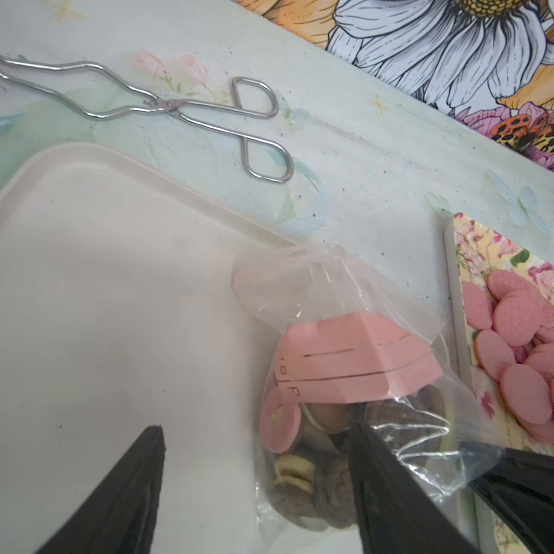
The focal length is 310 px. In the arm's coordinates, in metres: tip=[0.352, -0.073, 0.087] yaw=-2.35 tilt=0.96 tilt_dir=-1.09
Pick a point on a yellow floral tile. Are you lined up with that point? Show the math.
Yellow floral tile: at (498, 239)
Where the gripper would land if it went straight down: (201, 434)
Offset right in the picture ~ 0.321 m
Offset up in the picture ~ 0.176 m
Picture right, in the arm's axes = (cos(yaw), sin(yaw)) = (cos(-2.35), sin(-2.35)) = (-0.703, -0.711)
Picture up, in the arm's axes = (-sin(yaw), cos(yaw)) = (0.711, -0.703)
Move = offset right * picture right + offset up * picture up = 0.321 * (-0.703, -0.711) + 0.176 * (0.711, -0.703) = (-0.101, -0.352) m
New position = tip + move = (0.352, -0.073) + (-0.101, -0.352) = (0.251, -0.425) m
Distance to move = sqrt((-0.101)**2 + (-0.352)**2) = 0.366 m
Lined up (within 0.02 m)? 0.366 >= 0.02, so no
